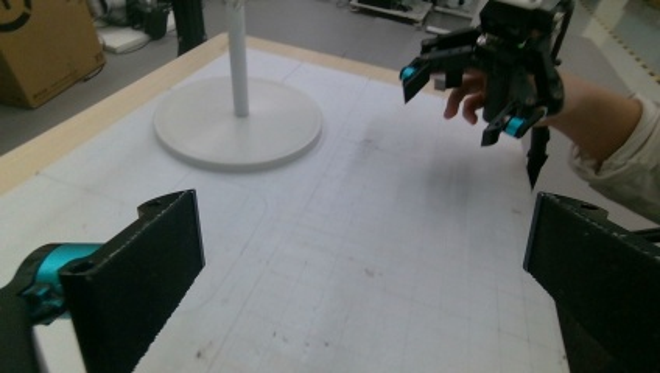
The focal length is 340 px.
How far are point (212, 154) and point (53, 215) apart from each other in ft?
0.492

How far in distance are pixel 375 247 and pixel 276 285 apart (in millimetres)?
100

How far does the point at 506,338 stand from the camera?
0.270m

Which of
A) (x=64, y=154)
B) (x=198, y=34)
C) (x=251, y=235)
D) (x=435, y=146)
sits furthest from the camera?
(x=198, y=34)

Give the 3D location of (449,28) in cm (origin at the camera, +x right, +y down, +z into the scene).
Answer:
(103.8, -138.3, 293.6)

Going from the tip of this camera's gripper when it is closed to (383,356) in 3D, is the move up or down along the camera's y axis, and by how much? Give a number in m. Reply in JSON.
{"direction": "down", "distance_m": 0.118}

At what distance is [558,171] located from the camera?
153.8 centimetres

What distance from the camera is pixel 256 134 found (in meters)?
0.406

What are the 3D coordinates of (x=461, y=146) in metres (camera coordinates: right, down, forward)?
(0.182, -0.055, 0.468)

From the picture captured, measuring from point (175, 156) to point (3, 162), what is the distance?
159mm

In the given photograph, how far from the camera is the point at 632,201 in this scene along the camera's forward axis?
0.395 metres

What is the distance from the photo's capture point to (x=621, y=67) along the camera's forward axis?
2698mm

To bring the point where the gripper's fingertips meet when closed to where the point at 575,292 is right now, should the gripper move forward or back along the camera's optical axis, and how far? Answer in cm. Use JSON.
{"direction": "back", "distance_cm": 3.5}

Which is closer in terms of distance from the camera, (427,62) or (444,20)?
(427,62)

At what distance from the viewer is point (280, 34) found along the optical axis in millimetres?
2337

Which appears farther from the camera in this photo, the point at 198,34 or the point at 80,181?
the point at 198,34

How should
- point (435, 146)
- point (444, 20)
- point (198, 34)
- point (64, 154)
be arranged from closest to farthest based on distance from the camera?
point (64, 154)
point (435, 146)
point (198, 34)
point (444, 20)

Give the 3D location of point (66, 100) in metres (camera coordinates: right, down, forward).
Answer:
(-1.160, -0.381, 1.471)

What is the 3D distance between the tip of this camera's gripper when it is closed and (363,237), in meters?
0.219

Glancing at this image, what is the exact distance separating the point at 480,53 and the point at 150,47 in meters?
2.132

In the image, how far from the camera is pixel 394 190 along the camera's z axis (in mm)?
383

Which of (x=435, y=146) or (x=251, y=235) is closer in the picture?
(x=251, y=235)

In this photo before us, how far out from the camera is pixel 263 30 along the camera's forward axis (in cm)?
236.0

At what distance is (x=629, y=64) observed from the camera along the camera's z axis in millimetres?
2790

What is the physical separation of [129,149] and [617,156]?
0.546 m

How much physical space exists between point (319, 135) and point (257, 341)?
26.5 cm

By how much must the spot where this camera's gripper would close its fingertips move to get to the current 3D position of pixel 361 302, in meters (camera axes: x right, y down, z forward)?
(0.016, 0.088, 0.163)
